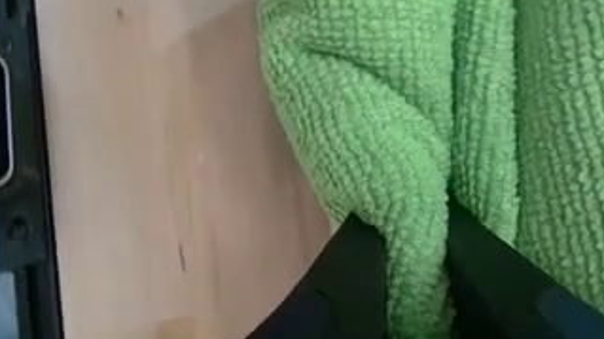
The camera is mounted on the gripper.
Looking through the camera, the point at <311, 292> is about 0.07 m away.
Looking through the camera, the point at <557, 112> is about 0.09 m away.
Looking through the camera, the point at <360, 110> is about 0.09 m away.
Looking through the camera, the point at <559, 101> is about 0.09 m away.
Looking through the camera, the point at <553, 53> is about 0.09 m away.
Looking through the camera, the point at <466, 65> is about 0.10 m away.
The 3D distance between the point at <466, 65> and the point at <311, 292> comes to 0.05 m.
The estimated depth of the point at <330, 273> from the camera is 0.08 m.
